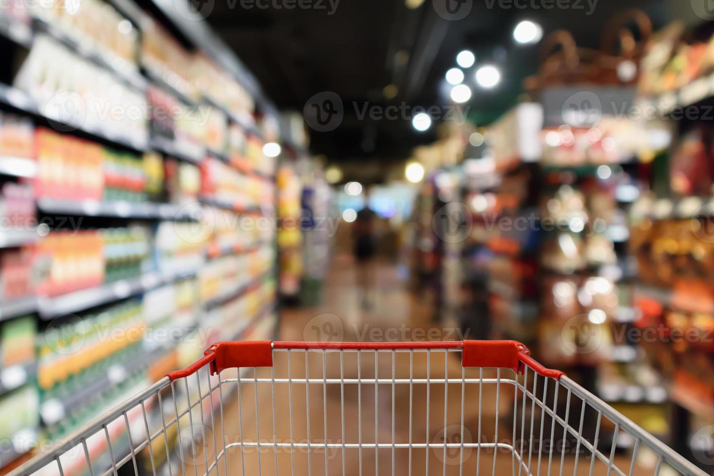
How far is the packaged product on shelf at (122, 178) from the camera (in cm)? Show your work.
Endpoints: (124, 152), (124, 200)
Physical size: about 25.5 cm
Apparent size = 200 - 152 = 48 px
Focal length: about 410 px
Distance = focal length * physical size / apparent size = 410 * 25.5 / 48 = 217.8 cm
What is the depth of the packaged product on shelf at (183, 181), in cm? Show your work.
Endpoints: (173, 159), (173, 203)
Physical size: about 30.4 cm
Apparent size = 203 - 159 = 44 px
Distance = focal length * physical size / apparent size = 410 * 30.4 / 44 = 283.3 cm
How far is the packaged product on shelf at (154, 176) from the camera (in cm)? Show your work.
Endpoints: (153, 152), (156, 200)
Physical size: about 29.3 cm
Apparent size = sqrt((156 - 153)^2 + (200 - 152)^2) = 48 px
Distance = focal length * physical size / apparent size = 410 * 29.3 / 48 = 250.3 cm
